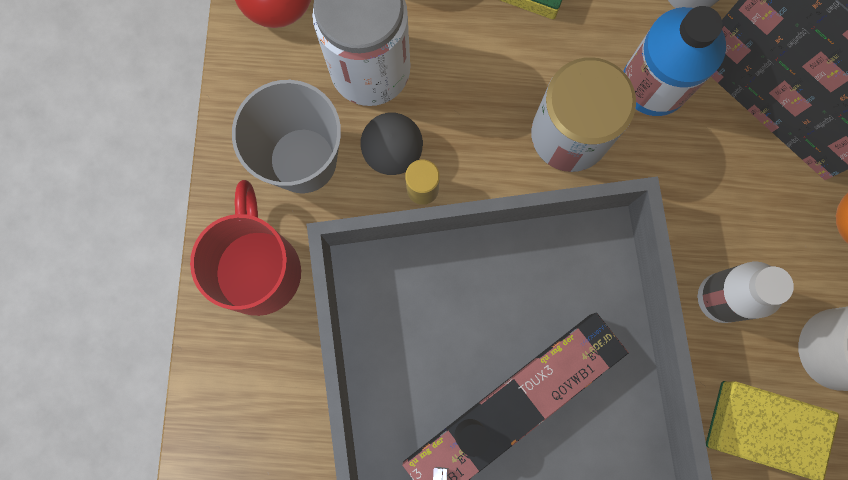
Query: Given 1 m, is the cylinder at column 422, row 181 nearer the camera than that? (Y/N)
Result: Y
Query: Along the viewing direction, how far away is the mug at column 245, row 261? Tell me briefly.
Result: Somewhere near 0.80 m.
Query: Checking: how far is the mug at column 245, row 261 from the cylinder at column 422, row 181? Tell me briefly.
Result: My estimate is 0.18 m.
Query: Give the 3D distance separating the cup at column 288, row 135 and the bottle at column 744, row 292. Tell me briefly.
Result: Somewhere around 0.43 m.
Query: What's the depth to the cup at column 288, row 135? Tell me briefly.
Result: 0.81 m.
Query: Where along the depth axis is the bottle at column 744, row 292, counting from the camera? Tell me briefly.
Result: Roughly 0.70 m from the viewpoint.
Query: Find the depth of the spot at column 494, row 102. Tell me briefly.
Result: Estimated at 0.82 m.
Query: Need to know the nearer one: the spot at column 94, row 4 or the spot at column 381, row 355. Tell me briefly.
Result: The spot at column 381, row 355 is the nearer one.
